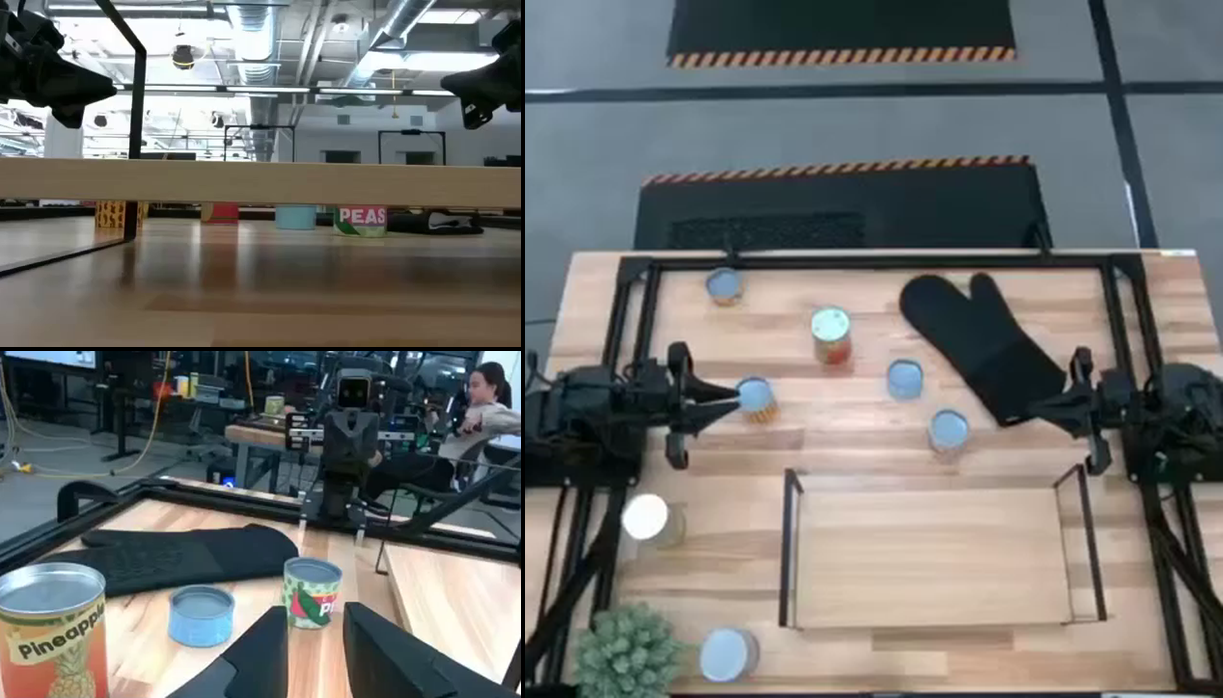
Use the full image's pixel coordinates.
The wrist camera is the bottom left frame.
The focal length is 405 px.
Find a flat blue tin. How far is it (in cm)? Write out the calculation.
Location: (201, 619)
Edge pixels: (168, 616), (232, 616)
Size in pixels = 232 - 168 = 64 px
Physical size ≈ 6.0 cm
Distance = focal length · physical size / size in pixels = 405 · 6.0 / 64 = 38.0 cm
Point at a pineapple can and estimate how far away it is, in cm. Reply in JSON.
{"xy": [49, 633], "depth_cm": 23.9}
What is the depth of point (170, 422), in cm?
390.6
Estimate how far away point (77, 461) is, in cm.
369.6
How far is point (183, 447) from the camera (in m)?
4.124
